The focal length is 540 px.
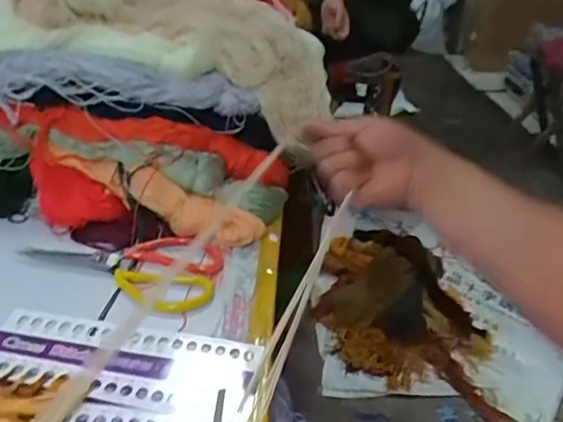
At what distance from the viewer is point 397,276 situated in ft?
4.607

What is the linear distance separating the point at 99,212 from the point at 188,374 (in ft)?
0.778

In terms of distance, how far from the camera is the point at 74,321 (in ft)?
1.662

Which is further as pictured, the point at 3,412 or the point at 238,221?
the point at 238,221

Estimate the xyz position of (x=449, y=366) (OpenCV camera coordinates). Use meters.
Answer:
(0.399, 0.371, 1.274)

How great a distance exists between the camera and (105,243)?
0.601 metres

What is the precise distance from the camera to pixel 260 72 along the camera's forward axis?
65.2cm

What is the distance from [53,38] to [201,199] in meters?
0.263

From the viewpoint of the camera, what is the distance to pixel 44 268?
57.3 centimetres

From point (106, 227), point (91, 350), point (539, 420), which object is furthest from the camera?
point (539, 420)

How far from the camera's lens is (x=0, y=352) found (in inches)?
18.39

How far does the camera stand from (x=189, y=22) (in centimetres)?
66.5

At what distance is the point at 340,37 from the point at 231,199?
3.080ft

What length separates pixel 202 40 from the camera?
640mm

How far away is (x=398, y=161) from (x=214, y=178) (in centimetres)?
24.0

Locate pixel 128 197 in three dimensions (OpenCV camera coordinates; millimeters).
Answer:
(-176, -15, 615)

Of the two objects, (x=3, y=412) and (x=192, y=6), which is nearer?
(x=3, y=412)

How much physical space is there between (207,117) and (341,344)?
0.796 metres

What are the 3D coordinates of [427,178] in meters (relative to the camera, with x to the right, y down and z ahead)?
(0.124, -0.028, 0.455)

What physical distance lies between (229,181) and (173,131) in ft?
0.317

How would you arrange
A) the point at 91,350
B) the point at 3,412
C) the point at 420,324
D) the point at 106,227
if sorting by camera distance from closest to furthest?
the point at 3,412 → the point at 91,350 → the point at 106,227 → the point at 420,324

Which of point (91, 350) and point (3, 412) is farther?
point (91, 350)

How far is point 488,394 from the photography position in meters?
1.199
